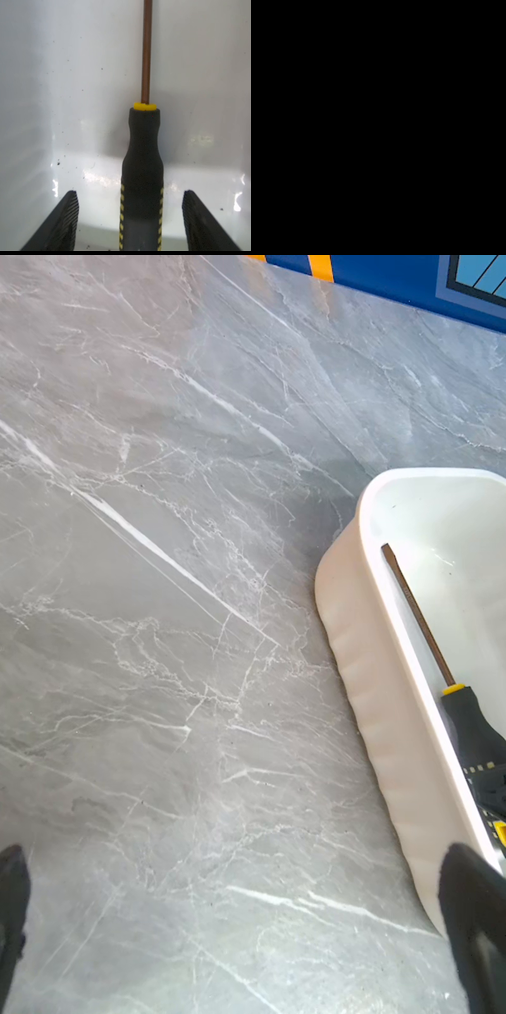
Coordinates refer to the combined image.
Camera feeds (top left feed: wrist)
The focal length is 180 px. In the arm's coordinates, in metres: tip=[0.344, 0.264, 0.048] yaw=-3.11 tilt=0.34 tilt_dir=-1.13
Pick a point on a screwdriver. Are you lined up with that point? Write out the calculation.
Screwdriver: pixel (144, 137)
Where the gripper would land: (133, 197)
Offset right in the picture ≈ 0.005 m
Offset up in the picture ≈ 0.029 m
Picture right, in the arm's axes = (cos(yaw), sin(yaw)) = (cos(-3.11), sin(-3.11)) = (-1.000, -0.032)
Picture up, in the arm's axes = (-sin(yaw), cos(yaw)) = (0.032, -1.000)
Move = offset right · picture right + offset up · picture up = 0.005 · (-1.000, -0.032) + 0.029 · (0.032, -1.000) = (-0.004, -0.029) m
New position = tip + move = (0.344, 0.264) + (-0.004, -0.029) = (0.340, 0.235) m
Distance to move = √((-0.004)² + (-0.029)²) = 0.029 m
Lined up (within 0.02 m)? 0.029 ≥ 0.02, so no
